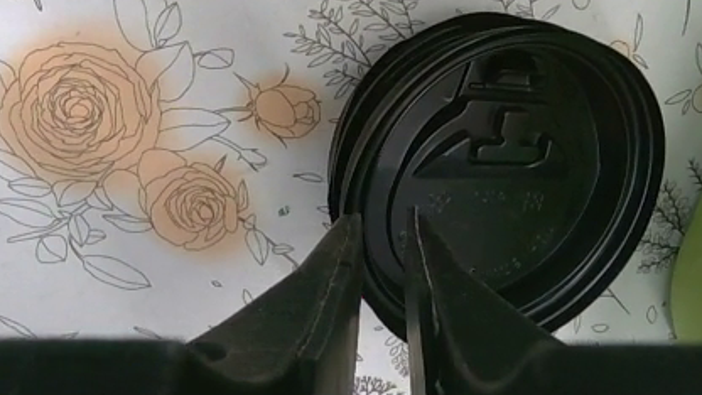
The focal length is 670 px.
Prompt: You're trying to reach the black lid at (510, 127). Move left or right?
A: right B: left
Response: A

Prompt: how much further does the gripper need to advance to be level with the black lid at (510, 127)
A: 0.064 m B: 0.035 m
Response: B

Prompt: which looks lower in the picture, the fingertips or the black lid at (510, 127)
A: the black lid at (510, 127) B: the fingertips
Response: B

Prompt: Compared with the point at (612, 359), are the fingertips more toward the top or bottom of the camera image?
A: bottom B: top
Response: B

